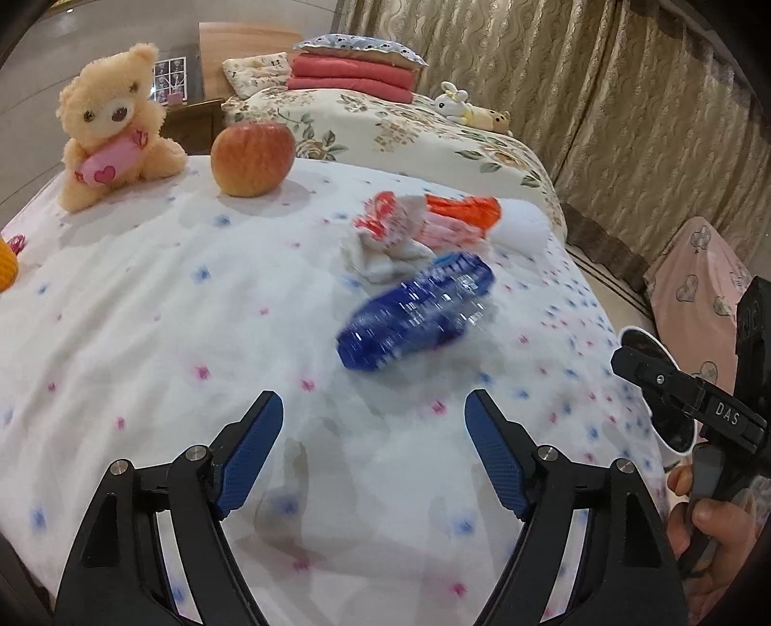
In a depth map from this camera where larger values mean farther, would the crumpled blue plastic wrapper seen at (417, 313) have a smaller value than the pink packet seen at (453, 234)?
yes
If objects are stored in an array ordered by image column, with index 0 at the left, which gets index 0: the pink packet seen at (453, 234) or the apple?
the apple
If a tool sweeps the pink packet seen at (453, 234) leftward in the camera image, does the pink packet seen at (453, 234) get closer to the apple?
yes
If both were identical tools, which would look smaller to this wrist camera, the pink packet seen at (453, 234) or the crumpled blue plastic wrapper seen at (417, 313)?
the pink packet
